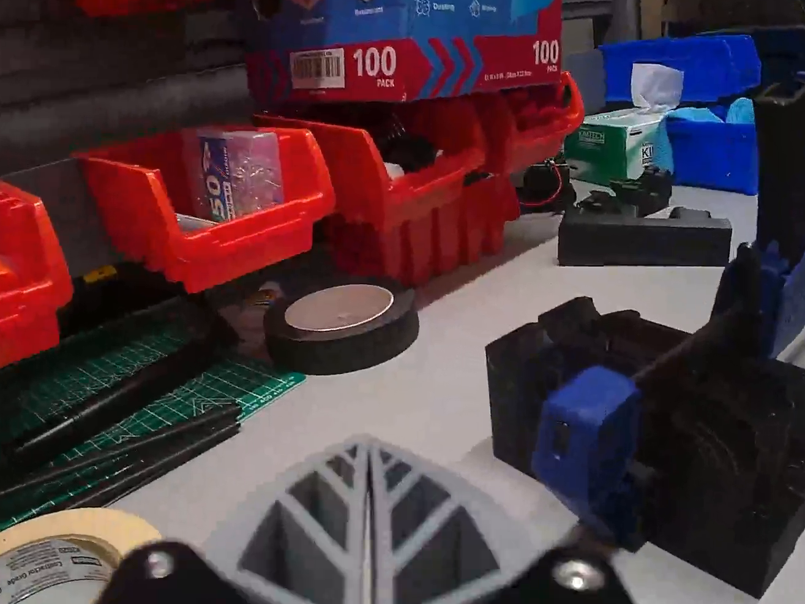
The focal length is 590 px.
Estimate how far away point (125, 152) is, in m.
0.419
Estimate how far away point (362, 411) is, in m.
0.341
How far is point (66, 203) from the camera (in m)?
0.400
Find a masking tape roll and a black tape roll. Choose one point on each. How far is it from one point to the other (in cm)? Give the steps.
Masking tape roll: at (81, 544), depth ≈ 23.7 cm
Black tape roll: at (353, 324), depth ≈ 39.6 cm
Gap across the image ≈ 13.8 cm
Depth gap = 39.6 − 23.7 = 15.9 cm
Total distance = √(gap across the image² + depth gap²) = √(13.8² + 15.9²) = 21.1 cm
